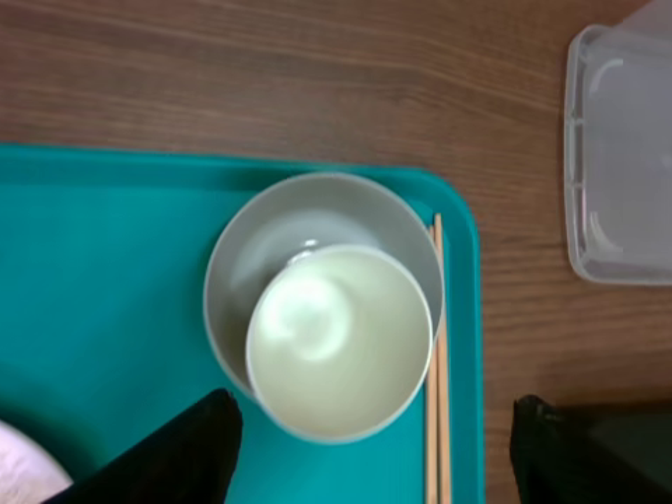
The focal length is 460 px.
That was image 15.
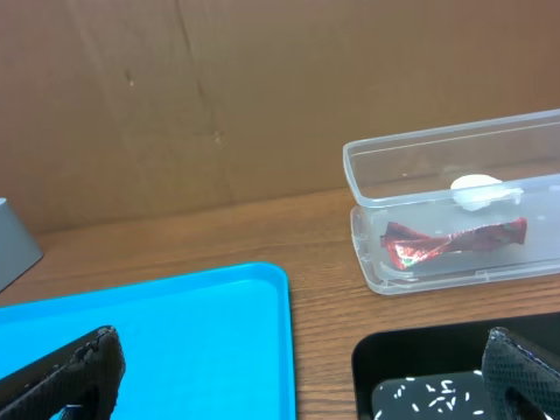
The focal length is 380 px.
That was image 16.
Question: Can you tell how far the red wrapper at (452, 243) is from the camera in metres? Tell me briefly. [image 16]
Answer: Looks like 0.349 m.

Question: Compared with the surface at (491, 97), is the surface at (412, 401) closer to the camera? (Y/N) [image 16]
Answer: Y

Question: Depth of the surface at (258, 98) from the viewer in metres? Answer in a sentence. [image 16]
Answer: It's roughly 0.572 m from the lens.

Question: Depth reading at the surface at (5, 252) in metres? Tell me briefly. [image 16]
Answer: 0.557 m, roughly.

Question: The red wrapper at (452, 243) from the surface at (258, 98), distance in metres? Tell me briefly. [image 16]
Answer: Roughly 0.357 m.

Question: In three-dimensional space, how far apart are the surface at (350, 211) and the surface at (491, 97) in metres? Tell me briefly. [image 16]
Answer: ~0.273 m

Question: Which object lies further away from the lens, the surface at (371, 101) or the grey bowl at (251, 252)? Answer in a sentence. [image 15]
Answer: The surface at (371, 101) sits farther back.

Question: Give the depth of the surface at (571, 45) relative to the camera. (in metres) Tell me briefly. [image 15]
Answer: Roughly 0.321 m from the viewpoint.

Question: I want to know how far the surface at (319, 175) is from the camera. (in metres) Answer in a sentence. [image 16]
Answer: I'd say 0.622 m.

